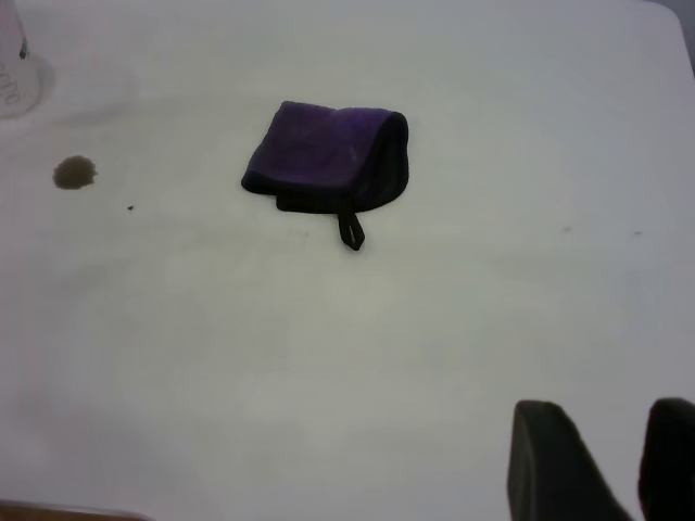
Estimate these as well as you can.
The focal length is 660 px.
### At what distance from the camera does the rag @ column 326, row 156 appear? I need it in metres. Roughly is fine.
I'd estimate 0.58 metres.

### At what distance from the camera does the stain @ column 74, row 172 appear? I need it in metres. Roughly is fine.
I'd estimate 0.58 metres.

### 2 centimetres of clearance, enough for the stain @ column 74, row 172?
No.

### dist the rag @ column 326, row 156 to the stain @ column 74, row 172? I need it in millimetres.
I get 221 millimetres.

